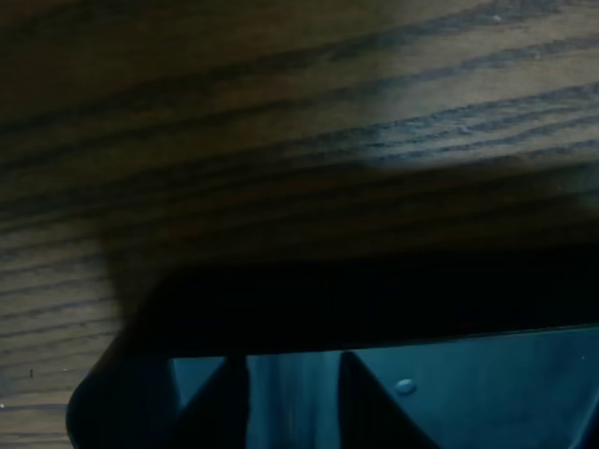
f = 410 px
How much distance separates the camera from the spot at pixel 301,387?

5.3 inches.

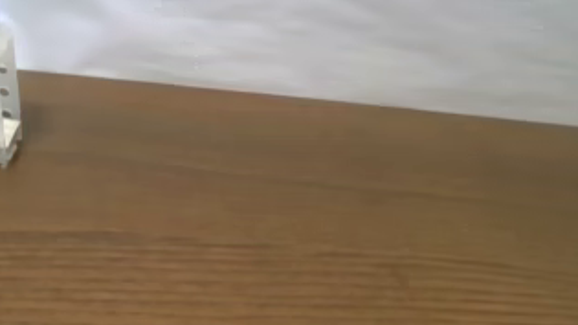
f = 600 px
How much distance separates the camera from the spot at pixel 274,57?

24.4 inches.

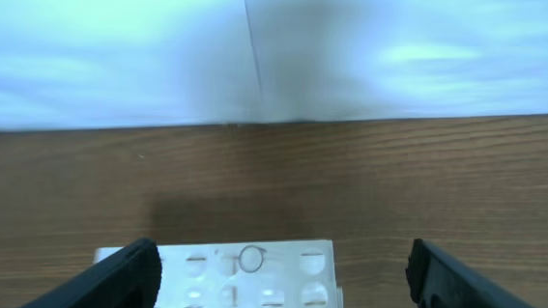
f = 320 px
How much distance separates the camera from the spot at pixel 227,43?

10.5 inches.

